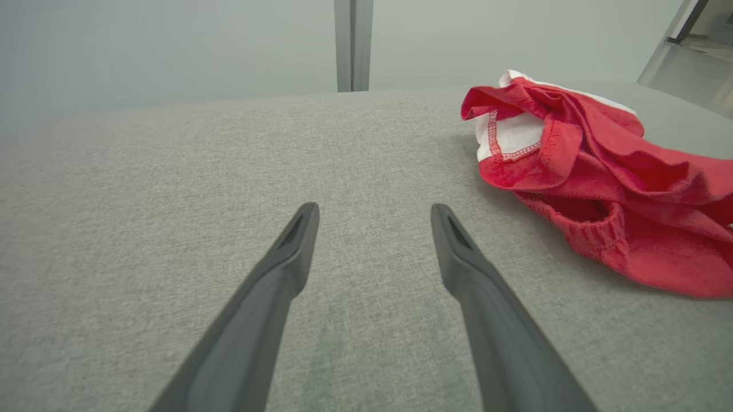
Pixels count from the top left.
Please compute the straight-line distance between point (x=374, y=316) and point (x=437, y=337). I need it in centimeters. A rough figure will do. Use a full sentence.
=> The vector from point (x=374, y=316) to point (x=437, y=337) has a length of 3 cm.
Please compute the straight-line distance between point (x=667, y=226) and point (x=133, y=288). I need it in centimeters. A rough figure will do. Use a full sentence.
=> The vector from point (x=667, y=226) to point (x=133, y=288) has a length of 28 cm.
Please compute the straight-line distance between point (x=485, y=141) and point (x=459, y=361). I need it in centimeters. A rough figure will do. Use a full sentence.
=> The vector from point (x=485, y=141) to point (x=459, y=361) has a length of 14 cm.
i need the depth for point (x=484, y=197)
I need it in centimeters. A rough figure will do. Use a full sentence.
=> The range from the camera to point (x=484, y=197) is 20 cm.
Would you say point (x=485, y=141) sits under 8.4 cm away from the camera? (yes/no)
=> no
